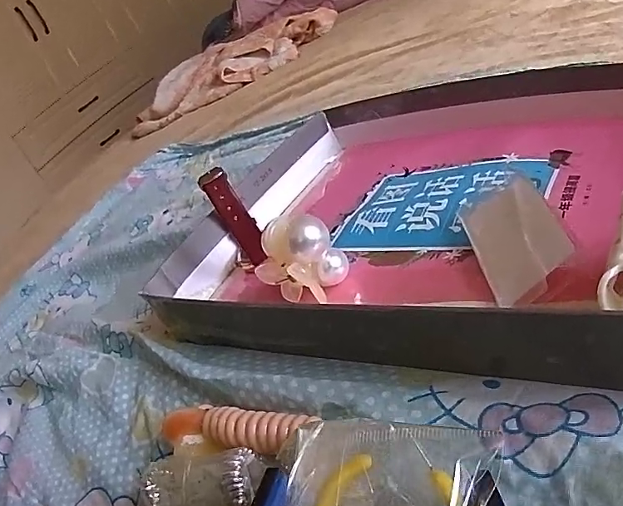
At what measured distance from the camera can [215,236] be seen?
33.9 centimetres

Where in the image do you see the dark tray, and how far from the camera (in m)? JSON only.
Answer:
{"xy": [466, 349], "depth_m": 0.166}

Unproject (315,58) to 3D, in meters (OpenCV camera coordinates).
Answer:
(-0.001, -0.353, 0.878)

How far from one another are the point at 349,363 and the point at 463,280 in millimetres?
63

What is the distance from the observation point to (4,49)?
6.163ft

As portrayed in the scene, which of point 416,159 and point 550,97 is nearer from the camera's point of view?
point 550,97

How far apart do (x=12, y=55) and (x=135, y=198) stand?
192.7 centimetres

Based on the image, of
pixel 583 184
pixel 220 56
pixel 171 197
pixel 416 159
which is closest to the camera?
pixel 583 184

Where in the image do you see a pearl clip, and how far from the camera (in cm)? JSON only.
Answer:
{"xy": [304, 253], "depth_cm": 24.4}

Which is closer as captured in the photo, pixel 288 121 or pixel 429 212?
pixel 429 212

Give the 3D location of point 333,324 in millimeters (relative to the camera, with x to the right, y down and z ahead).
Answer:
(9, 28, 197)

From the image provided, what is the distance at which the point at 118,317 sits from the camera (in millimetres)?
385

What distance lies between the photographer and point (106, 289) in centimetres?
46.0

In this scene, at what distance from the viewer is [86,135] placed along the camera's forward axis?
223.1 cm

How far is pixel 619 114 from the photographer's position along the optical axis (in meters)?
0.279

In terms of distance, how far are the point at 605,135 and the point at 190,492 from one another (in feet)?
0.974

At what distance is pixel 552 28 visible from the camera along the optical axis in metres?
0.499

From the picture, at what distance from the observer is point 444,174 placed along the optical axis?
12.08 inches

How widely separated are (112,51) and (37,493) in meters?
2.480
